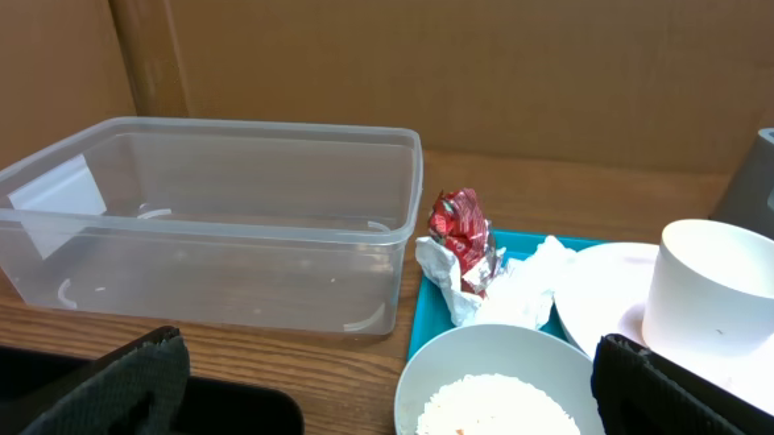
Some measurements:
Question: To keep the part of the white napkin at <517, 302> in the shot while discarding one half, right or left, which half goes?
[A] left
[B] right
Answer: A

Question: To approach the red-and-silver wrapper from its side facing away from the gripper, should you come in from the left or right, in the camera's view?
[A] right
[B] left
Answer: A

